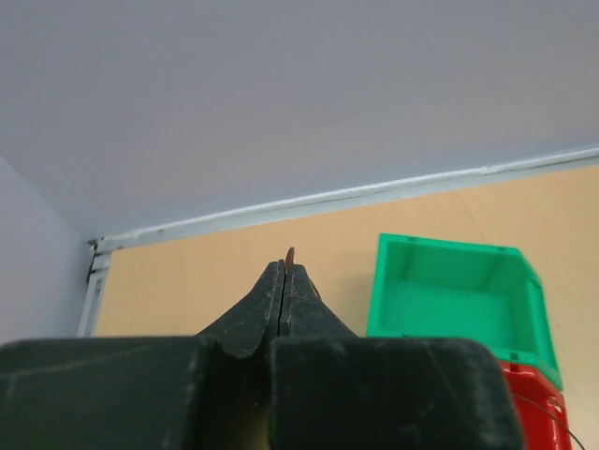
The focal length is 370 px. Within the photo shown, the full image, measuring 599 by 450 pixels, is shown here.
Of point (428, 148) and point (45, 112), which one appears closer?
point (45, 112)

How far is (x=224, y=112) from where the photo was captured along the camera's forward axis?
0.43m

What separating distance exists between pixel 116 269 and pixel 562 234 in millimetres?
592

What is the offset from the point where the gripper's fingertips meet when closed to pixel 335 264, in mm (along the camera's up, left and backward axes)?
(-28, -49, -321)

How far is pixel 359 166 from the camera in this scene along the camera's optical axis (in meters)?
0.52

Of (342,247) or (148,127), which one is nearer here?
(148,127)

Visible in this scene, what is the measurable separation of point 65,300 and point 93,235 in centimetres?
11.2

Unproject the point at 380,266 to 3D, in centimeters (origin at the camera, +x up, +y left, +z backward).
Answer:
(-3.6, -7.9, -36.8)

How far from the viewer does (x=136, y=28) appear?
344mm

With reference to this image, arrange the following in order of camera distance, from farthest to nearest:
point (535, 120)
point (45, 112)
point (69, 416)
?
point (535, 120)
point (45, 112)
point (69, 416)

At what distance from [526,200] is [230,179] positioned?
0.41 metres

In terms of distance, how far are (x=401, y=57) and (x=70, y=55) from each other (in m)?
0.34

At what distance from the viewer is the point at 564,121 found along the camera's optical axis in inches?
20.22

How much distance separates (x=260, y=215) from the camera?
0.54 metres

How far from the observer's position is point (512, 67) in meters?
0.44

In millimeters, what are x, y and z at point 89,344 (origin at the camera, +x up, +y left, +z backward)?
(-11, 20, -34)

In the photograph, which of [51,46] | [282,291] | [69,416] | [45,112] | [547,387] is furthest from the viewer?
[45,112]

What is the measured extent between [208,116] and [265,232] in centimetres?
17.2

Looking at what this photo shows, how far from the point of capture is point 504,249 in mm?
371

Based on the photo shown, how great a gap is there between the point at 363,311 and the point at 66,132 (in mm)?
399

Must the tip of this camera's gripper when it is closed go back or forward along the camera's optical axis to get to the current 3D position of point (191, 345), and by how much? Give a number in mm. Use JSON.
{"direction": "back", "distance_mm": 114}

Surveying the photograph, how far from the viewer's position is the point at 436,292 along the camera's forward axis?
42.9cm

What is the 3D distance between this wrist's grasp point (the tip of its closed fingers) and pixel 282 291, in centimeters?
3.9

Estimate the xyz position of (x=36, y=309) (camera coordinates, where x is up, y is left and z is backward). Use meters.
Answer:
(-0.094, 0.313, -0.427)

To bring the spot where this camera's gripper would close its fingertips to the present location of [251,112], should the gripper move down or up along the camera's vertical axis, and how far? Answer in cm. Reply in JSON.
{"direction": "up", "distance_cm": 15.6}

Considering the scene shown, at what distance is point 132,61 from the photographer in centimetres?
36.7

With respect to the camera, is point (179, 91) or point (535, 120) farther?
point (535, 120)
